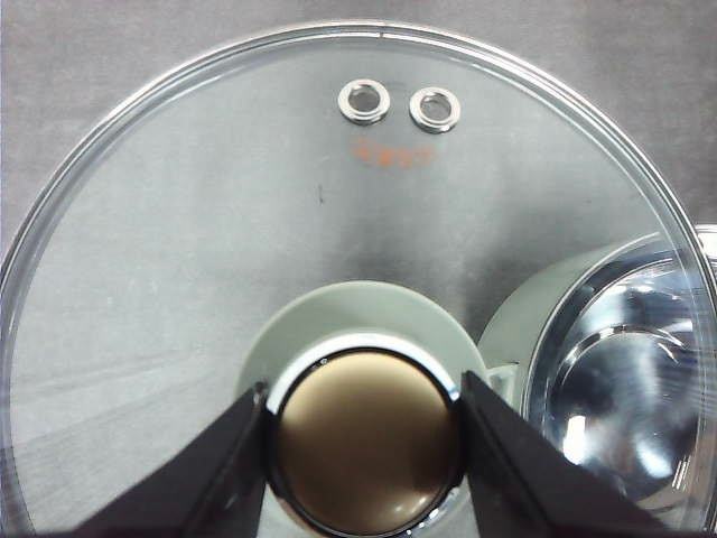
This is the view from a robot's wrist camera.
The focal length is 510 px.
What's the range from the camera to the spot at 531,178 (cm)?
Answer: 45.3
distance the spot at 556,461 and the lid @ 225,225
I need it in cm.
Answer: 38.6
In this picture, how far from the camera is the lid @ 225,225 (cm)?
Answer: 43.3
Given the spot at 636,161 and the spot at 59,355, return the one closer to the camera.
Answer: spot at 636,161
